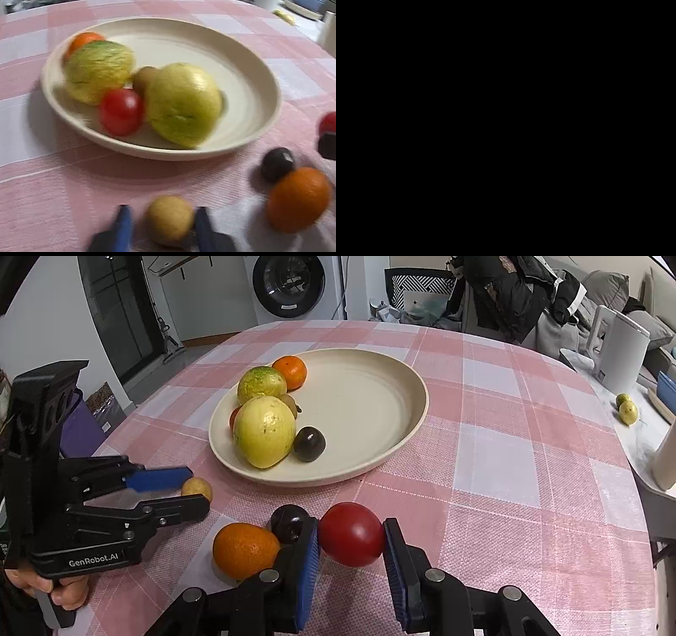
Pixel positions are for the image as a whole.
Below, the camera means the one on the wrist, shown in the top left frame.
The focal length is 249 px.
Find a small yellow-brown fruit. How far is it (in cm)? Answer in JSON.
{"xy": [169, 221], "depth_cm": 12.2}
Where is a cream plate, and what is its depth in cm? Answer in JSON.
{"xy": [250, 73], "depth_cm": 26.8}
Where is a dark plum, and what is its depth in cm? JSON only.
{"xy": [277, 164], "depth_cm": 17.6}
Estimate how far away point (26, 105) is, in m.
0.211
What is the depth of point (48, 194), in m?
0.157
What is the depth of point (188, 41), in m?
0.313
